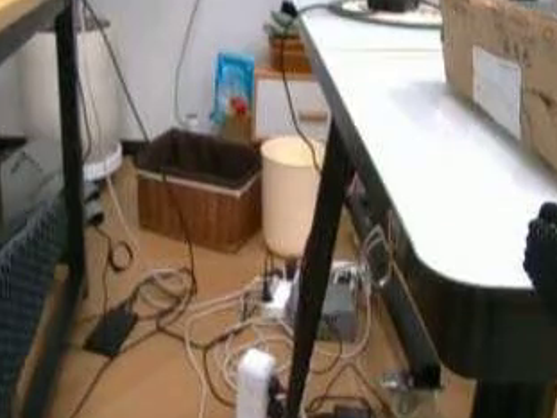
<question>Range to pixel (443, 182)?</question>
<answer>The camera is separated from pixel (443, 182) by 0.34 m.</answer>
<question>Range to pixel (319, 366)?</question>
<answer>The camera is separated from pixel (319, 366) by 1.58 m.</answer>
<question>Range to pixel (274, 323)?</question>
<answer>The camera is separated from pixel (274, 323) by 1.72 m.</answer>
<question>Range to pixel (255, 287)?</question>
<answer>The camera is separated from pixel (255, 287) by 1.85 m.</answer>
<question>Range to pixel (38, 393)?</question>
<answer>The camera is separated from pixel (38, 393) by 1.29 m.</answer>
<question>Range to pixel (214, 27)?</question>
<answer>The camera is separated from pixel (214, 27) by 2.61 m.</answer>
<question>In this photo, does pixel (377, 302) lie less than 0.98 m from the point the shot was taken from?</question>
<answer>no</answer>
